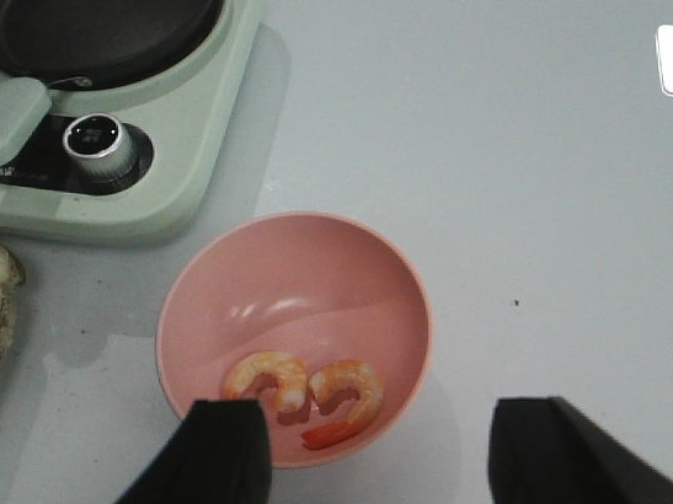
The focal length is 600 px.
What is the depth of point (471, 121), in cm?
43.4
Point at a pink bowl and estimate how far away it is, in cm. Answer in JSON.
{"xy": [310, 285], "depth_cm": 35.3}
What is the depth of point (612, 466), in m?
0.09
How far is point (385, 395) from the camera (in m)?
0.32
